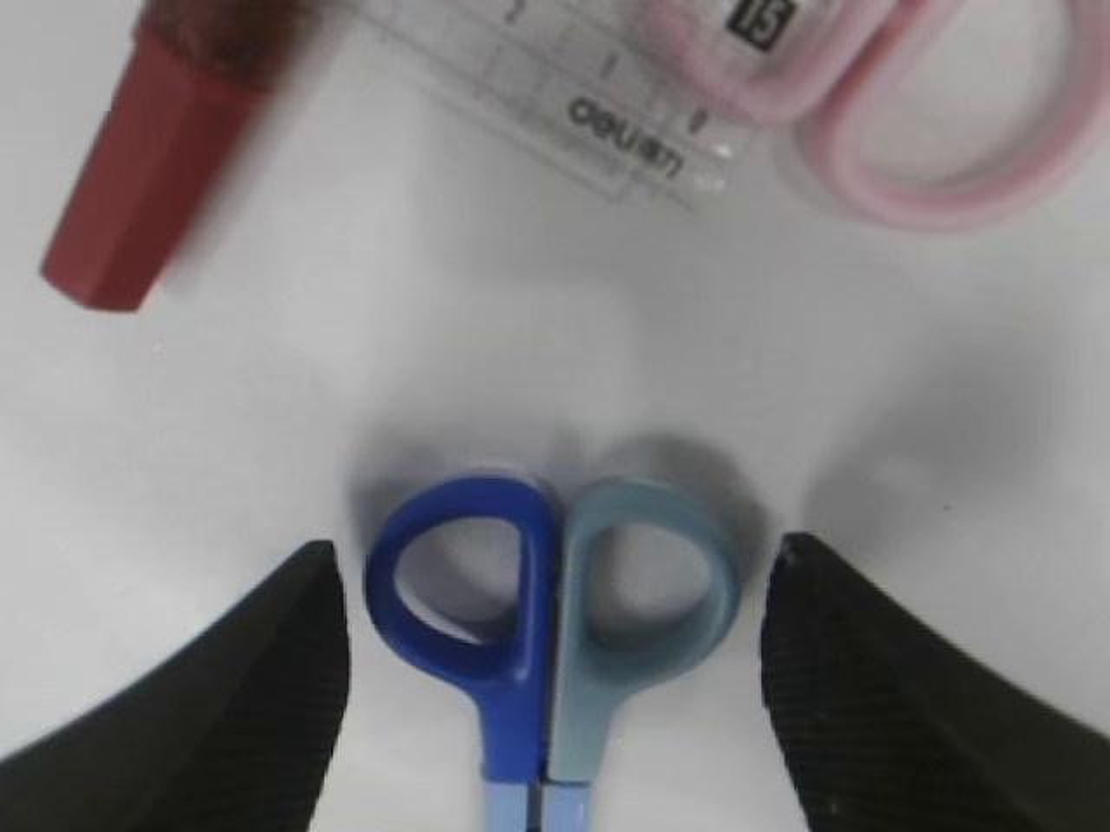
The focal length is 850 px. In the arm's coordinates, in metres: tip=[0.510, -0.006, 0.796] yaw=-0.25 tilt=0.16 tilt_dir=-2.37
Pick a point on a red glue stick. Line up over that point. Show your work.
Red glue stick: pixel (162, 151)
Where the gripper would land: (550, 562)
Gap right in the picture: about -0.040 m
Gap up in the picture: about 0.059 m
Picture right, in the arm's axes = (cos(yaw), sin(yaw)) = (cos(-0.25), sin(-0.25)) = (0.969, -0.247)
Picture up, in the arm's axes = (-sin(yaw), cos(yaw)) = (0.247, 0.969)
Move = gap right * picture right + gap up * picture up = -0.040 * (0.969, -0.247) + 0.059 * (0.247, 0.969) = (-0.024, 0.067) m
New position = tip + move = (0.510, -0.006) + (-0.024, 0.067) = (0.486, 0.061) m
Distance to move = sqrt((-0.024)^2 + 0.067^2) = 0.071 m
Lined up before moving (within 0.02 m)? 0.071 >= 0.02, so no
